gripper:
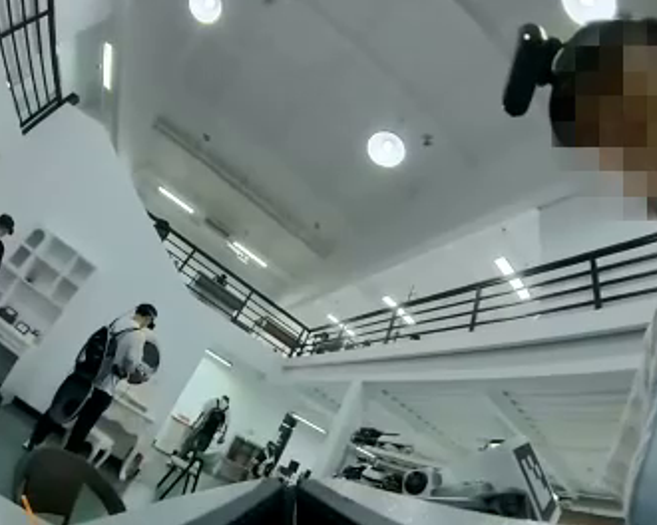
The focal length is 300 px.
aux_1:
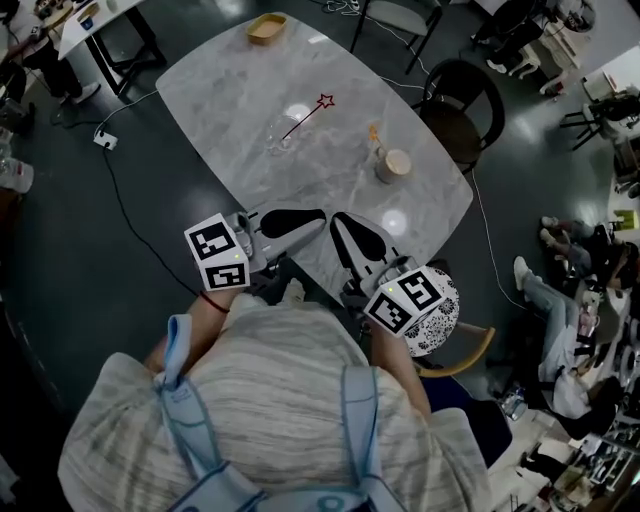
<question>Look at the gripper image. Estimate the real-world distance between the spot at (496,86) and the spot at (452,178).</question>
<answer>150 centimetres</answer>
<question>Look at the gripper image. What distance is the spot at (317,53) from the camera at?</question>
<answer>415 centimetres</answer>
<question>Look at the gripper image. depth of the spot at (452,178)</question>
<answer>473 centimetres</answer>
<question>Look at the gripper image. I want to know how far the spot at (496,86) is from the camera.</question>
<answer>363 centimetres</answer>
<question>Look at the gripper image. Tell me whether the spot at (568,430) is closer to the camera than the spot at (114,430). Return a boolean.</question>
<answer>false</answer>
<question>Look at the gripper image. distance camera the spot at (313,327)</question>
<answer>649 centimetres</answer>
